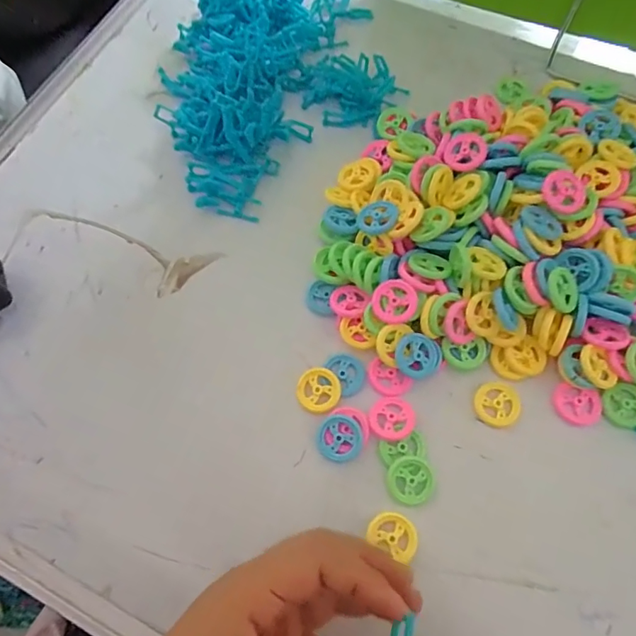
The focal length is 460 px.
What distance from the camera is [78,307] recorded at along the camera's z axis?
34.8cm

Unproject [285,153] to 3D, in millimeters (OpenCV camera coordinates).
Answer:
(-28, -141, 396)

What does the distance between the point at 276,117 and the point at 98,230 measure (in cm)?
17.0

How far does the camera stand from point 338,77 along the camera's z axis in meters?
0.396

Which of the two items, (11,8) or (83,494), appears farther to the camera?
(11,8)

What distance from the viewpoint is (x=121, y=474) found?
0.329 metres

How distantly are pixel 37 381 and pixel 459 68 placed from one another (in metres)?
0.440

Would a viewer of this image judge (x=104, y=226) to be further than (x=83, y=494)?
Yes

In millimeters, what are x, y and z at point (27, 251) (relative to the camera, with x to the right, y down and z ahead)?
(-232, -53, 370)

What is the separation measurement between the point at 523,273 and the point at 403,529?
179 millimetres

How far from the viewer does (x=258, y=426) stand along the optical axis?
397 mm

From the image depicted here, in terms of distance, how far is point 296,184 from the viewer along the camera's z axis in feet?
1.296

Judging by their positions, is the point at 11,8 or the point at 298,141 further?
the point at 11,8

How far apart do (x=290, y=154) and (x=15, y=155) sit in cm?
23.7

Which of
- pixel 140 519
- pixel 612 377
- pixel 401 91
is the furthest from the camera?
pixel 401 91

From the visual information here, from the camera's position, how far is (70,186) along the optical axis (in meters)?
0.383

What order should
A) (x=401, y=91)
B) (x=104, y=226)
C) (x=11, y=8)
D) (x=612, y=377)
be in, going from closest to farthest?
1. (x=612, y=377)
2. (x=104, y=226)
3. (x=401, y=91)
4. (x=11, y=8)

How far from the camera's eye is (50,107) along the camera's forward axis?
0.425 m

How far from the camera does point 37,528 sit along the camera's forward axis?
29.3 centimetres

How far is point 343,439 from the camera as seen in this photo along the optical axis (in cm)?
29.9

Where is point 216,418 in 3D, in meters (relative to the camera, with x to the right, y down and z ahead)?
(-0.084, 0.083, 0.383)

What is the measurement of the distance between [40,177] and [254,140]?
18.6 centimetres

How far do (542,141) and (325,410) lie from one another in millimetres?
246
